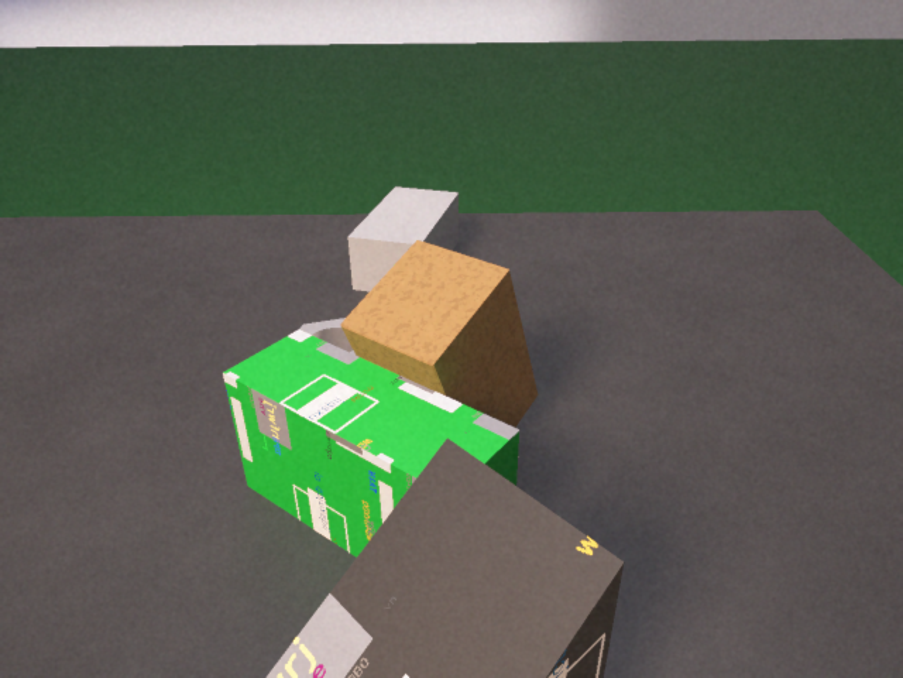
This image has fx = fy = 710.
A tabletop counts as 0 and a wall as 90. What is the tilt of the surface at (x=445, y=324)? 21 degrees
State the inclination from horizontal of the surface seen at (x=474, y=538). 34 degrees
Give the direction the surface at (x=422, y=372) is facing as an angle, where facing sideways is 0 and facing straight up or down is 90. 21 degrees
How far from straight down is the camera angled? 58 degrees
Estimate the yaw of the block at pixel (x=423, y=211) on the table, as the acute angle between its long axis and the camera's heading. 16 degrees
